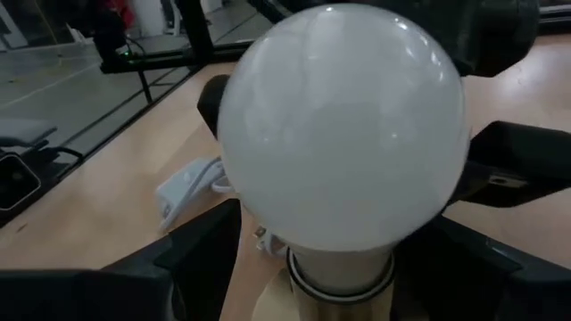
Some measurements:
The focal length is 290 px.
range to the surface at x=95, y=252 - 23.2 centimetres.
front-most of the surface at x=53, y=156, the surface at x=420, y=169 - The surface at x=420, y=169.
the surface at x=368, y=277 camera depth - 8.0 centimetres.
